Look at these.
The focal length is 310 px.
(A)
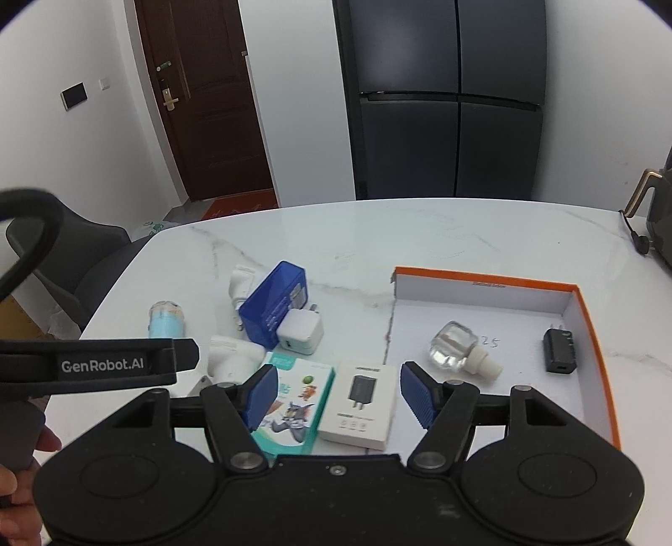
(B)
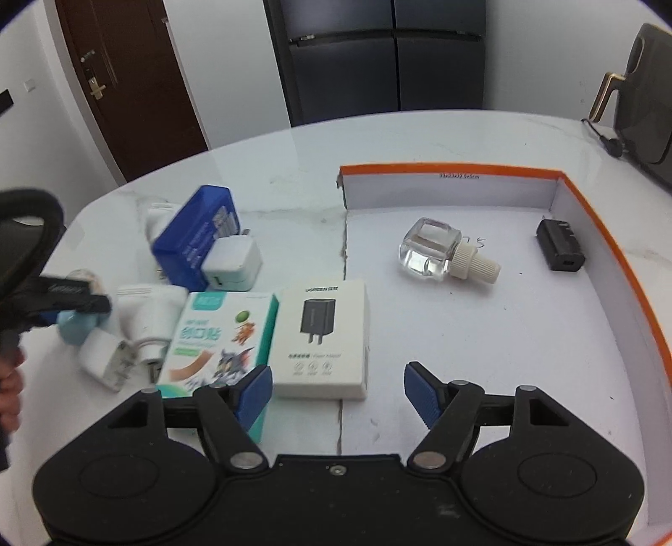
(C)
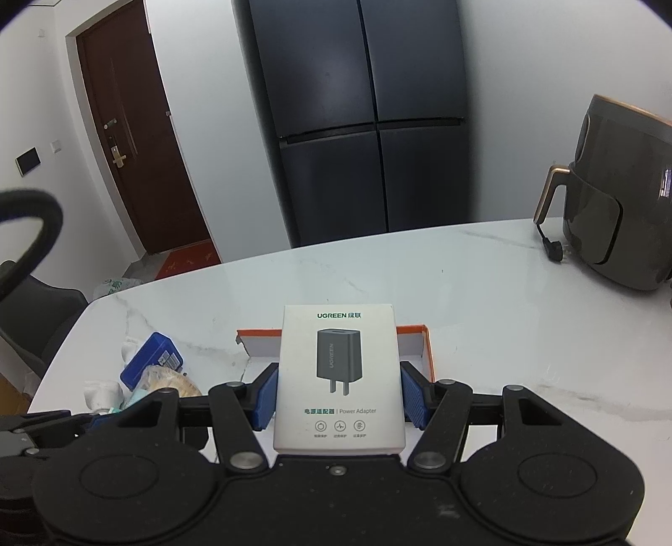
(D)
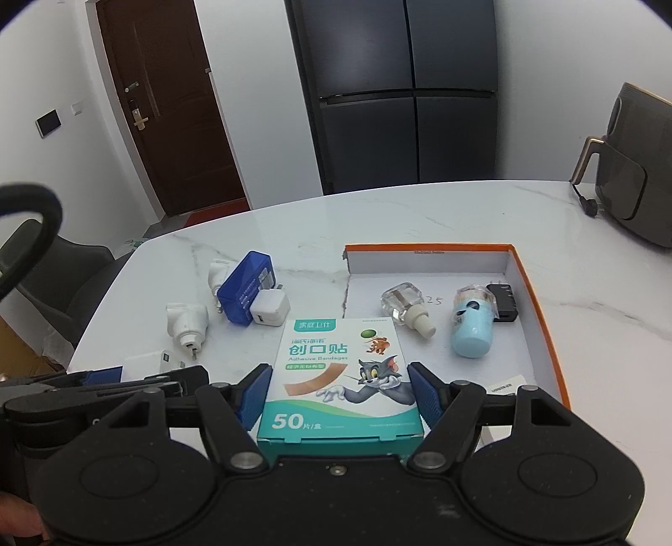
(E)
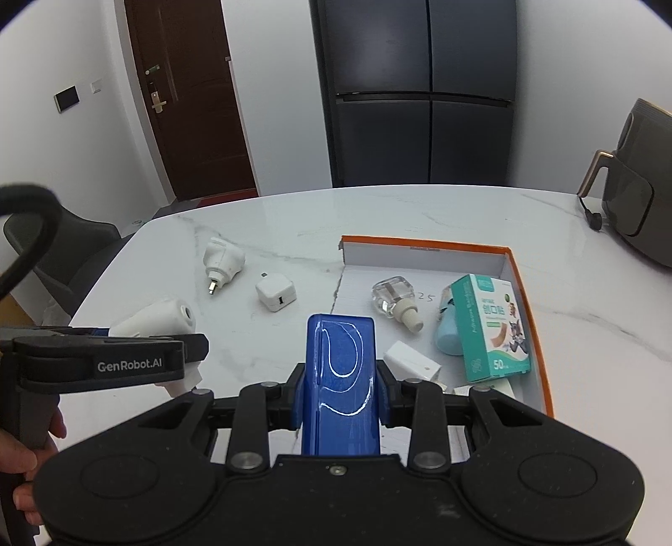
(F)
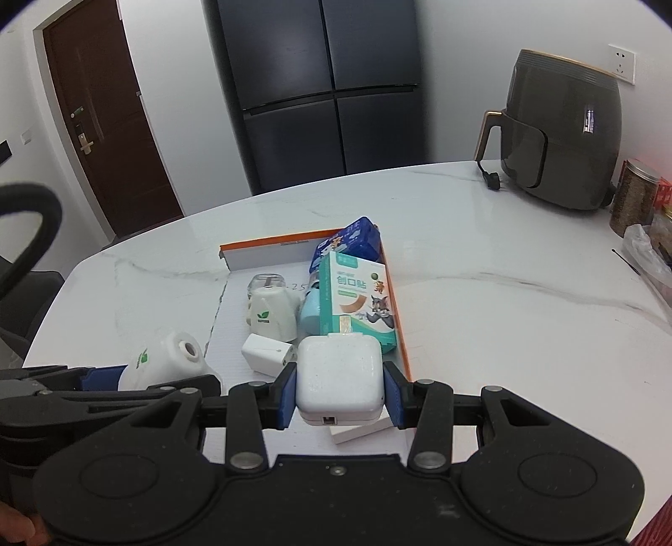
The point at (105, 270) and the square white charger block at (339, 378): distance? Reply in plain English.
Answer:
About 0.668 metres apart.
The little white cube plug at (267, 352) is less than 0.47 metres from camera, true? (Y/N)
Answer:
Y
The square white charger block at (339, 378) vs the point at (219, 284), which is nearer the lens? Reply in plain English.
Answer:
Closer: the square white charger block at (339, 378)
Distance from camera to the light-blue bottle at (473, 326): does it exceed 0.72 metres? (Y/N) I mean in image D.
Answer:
N
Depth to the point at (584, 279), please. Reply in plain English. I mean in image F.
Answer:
The depth is 0.359 metres.
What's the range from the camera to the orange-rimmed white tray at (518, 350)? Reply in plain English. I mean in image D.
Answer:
That's 0.309 metres.
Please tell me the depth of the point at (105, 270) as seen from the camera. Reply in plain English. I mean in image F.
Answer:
0.545 metres.
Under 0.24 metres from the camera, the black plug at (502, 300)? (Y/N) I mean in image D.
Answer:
N
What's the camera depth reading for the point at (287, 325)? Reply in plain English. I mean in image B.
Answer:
Somewhere near 0.195 metres.
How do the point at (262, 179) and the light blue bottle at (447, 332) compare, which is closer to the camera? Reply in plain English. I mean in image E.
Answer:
the light blue bottle at (447, 332)
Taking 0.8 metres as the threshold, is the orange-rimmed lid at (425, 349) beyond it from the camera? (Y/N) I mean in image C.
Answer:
N
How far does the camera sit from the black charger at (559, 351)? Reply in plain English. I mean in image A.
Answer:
0.266 metres.
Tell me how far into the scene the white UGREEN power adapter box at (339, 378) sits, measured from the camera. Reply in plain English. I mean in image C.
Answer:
The depth is 0.125 metres.
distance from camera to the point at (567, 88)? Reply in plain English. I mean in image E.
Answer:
About 0.712 metres from the camera.
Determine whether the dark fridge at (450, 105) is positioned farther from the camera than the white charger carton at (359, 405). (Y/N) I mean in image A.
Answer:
Y
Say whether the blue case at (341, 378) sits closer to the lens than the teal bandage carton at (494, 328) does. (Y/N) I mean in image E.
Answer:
Y
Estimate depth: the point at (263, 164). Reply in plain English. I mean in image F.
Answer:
It's 1.311 metres away.
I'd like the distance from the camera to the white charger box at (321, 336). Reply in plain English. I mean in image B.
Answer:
The white charger box at (321, 336) sits about 0.187 metres away.
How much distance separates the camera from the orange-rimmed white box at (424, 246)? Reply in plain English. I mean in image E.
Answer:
It's 0.395 metres away.
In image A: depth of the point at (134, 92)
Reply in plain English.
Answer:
1.505 metres from the camera.
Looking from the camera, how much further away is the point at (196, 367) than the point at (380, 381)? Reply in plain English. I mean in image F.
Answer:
Close to 0.041 metres.
